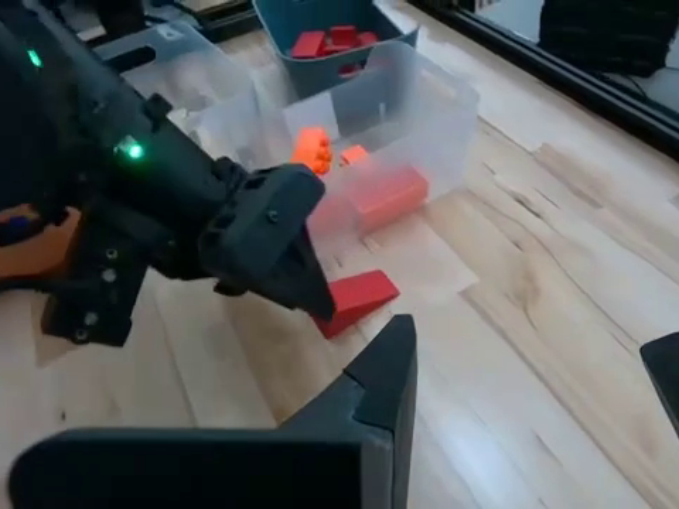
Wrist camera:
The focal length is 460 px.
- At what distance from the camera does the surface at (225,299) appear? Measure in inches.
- Maybe 14.6 in.
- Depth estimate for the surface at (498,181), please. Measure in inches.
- The surface at (498,181) sits about 15.9 in away.
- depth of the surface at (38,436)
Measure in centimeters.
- It's roughly 32.0 cm from the lens.
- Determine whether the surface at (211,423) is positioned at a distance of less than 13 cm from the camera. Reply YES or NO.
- NO
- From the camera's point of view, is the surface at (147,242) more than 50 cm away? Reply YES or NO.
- NO
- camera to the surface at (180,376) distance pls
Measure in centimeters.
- Somewhere near 33.1 cm.
